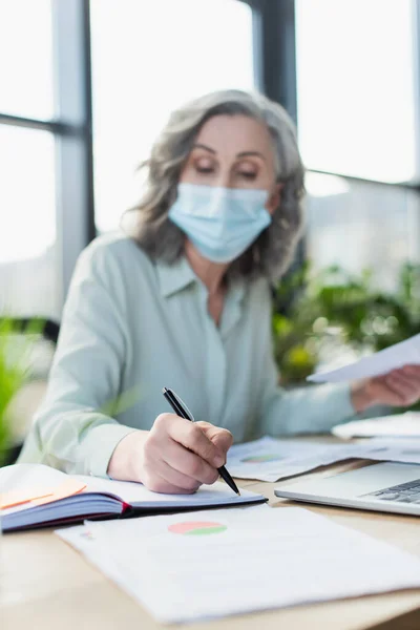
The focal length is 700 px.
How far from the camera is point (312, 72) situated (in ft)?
10.2

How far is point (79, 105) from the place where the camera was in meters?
2.27

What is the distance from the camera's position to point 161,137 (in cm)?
155

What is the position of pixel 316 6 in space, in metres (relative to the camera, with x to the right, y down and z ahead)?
(0.49, -1.41, 3.21)

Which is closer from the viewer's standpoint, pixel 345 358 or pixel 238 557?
pixel 238 557

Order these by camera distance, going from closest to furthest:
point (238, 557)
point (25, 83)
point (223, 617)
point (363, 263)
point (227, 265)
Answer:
1. point (223, 617)
2. point (238, 557)
3. point (227, 265)
4. point (25, 83)
5. point (363, 263)

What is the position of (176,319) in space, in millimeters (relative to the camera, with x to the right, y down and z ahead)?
(-70, 10, 1487)

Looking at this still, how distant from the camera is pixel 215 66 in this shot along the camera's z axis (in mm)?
2729

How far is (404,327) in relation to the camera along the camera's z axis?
9.41 feet

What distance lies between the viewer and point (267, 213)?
5.19 ft

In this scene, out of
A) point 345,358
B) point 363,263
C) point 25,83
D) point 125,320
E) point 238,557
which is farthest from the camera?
point 363,263

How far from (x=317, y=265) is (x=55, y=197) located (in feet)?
4.17

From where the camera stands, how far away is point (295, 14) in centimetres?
305

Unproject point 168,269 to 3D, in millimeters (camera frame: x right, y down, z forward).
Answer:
(-89, -98, 1502)

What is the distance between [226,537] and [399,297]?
2.54m

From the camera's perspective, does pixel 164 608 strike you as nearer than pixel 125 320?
Yes

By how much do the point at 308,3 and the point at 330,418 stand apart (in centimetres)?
228

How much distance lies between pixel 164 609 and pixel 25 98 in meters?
1.94

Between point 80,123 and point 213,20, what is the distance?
0.82 meters

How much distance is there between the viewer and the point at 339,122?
330 centimetres

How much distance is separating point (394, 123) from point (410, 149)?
7.2 inches

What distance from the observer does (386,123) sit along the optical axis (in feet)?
12.0

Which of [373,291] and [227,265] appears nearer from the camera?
[227,265]
